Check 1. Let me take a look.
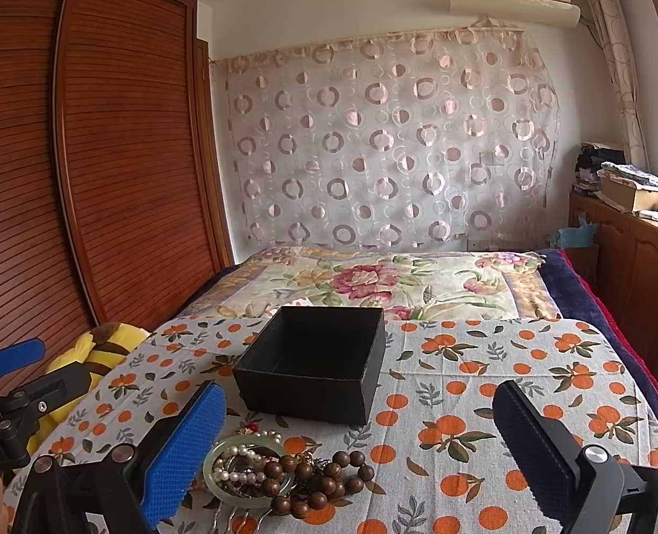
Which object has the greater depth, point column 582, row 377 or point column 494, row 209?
point column 494, row 209
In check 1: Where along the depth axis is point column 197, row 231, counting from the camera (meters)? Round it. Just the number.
1.4
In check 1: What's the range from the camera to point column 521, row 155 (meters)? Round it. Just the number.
1.8
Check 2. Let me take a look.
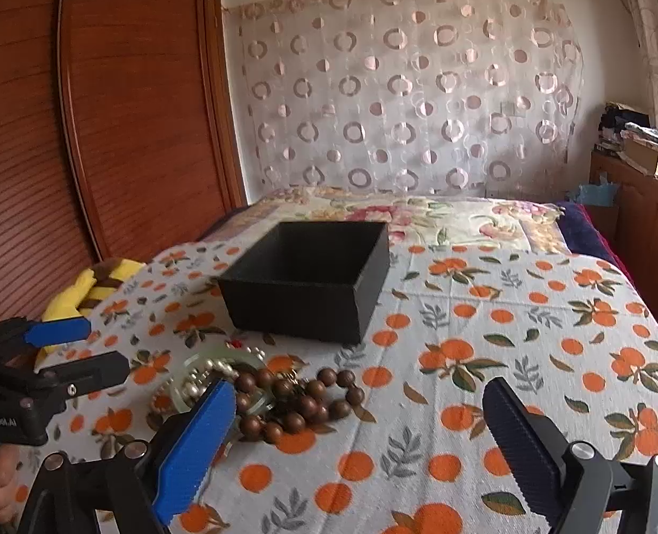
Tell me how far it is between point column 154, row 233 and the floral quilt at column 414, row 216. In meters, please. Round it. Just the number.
1.0
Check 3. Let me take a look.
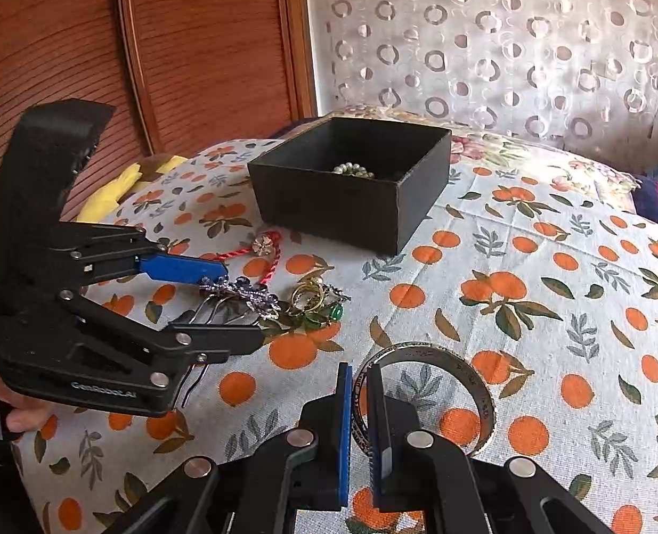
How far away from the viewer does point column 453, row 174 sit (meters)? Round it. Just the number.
0.3
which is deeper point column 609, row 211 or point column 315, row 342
point column 609, row 211
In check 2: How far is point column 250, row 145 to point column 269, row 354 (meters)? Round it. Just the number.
2.3
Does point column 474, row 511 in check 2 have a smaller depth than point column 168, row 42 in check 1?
yep
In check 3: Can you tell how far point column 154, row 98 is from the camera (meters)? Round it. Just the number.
0.8
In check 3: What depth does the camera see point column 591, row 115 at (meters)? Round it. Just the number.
1.3
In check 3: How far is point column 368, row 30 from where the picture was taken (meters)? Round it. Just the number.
1.8
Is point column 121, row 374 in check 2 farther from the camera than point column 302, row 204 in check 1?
nope
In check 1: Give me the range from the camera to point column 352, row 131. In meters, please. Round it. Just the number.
2.0
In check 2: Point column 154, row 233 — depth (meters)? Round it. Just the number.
1.1
